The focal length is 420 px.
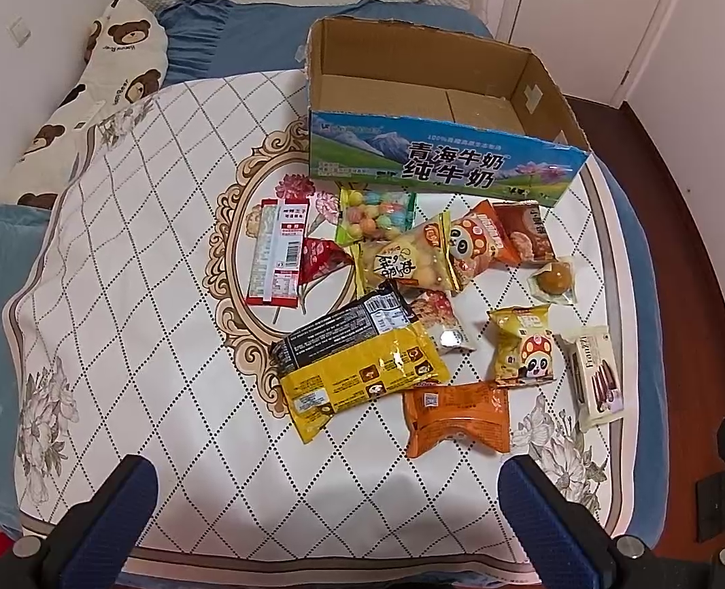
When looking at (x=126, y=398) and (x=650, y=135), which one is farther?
(x=650, y=135)

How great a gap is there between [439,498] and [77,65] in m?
1.625

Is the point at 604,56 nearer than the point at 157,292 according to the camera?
No

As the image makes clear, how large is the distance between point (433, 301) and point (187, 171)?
0.360m

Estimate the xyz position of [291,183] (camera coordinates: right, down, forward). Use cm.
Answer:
(-8.6, -14.0, 50.5)

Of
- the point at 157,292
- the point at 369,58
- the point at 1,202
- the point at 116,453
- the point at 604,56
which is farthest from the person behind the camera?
the point at 604,56

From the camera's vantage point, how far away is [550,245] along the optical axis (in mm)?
488

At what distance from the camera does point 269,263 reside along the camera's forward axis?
1.541 feet

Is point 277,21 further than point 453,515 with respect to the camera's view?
Yes

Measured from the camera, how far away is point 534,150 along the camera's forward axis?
0.432 meters

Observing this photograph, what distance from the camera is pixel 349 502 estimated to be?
392 mm

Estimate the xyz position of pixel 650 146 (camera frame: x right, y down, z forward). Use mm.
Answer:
(1629, -865, 1838)

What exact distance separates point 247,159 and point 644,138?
92.75 inches

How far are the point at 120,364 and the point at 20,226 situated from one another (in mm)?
677

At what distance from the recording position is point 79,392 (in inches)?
15.63

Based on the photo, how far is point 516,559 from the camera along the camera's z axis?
15.78 inches

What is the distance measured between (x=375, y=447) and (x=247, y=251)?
0.264 meters

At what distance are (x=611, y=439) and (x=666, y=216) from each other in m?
1.804

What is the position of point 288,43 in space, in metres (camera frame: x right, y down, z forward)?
(-0.234, -0.878, 1.252)

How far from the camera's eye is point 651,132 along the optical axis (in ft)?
5.941

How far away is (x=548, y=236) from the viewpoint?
49.5cm

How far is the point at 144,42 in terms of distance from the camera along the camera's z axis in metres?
1.116

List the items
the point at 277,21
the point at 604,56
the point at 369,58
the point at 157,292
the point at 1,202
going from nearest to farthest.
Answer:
the point at 157,292
the point at 369,58
the point at 1,202
the point at 277,21
the point at 604,56
